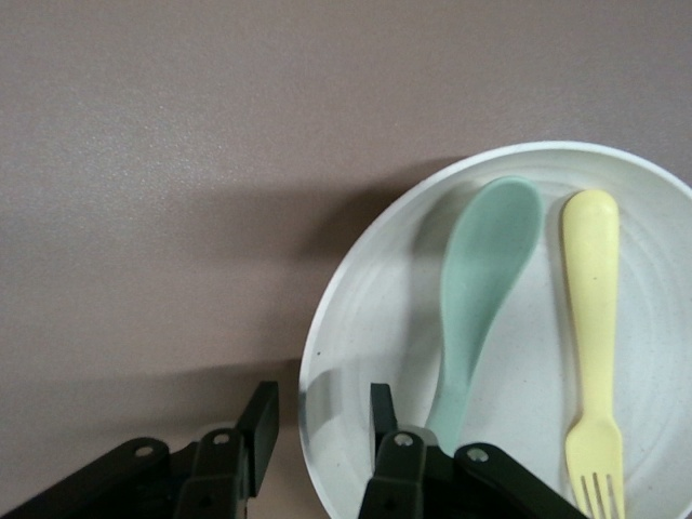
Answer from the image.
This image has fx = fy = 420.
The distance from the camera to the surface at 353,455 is 0.181 m.
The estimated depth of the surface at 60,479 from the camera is 0.172 m.
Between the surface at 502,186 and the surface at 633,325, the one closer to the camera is the surface at 502,186.
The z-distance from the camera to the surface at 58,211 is 0.156 m.
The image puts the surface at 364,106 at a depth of 0.168 m.
